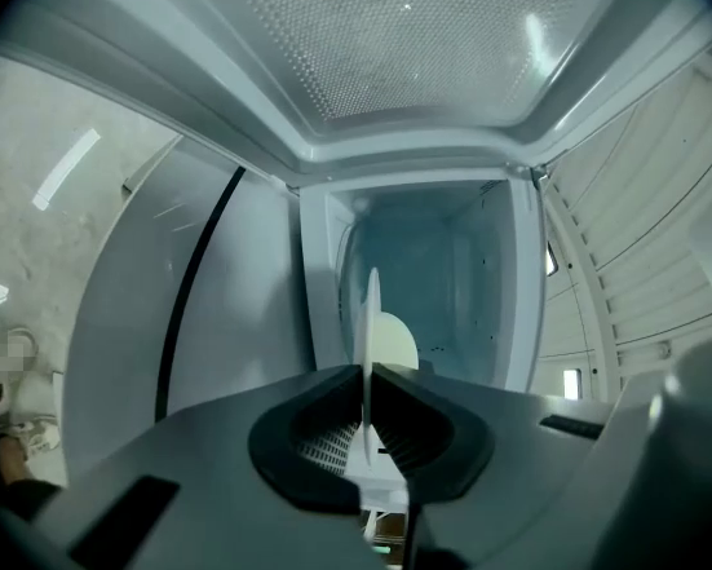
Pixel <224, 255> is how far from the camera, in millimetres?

Depth: 123 millimetres.

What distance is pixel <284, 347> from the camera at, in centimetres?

That's 18.8 centimetres.

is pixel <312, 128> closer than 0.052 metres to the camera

No.

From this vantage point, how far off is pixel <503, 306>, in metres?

Estimated at 0.175 metres.

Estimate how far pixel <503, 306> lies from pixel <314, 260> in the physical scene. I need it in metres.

approx 0.202 metres

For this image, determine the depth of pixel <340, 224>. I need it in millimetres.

I'd say 218 millimetres.

